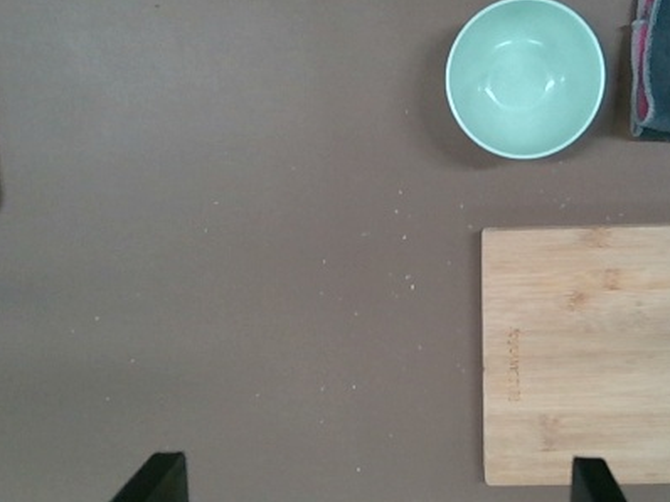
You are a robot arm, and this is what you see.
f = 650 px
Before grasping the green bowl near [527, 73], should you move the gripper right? yes
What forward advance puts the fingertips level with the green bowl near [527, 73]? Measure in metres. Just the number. 0.385
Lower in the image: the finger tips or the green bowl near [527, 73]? the finger tips
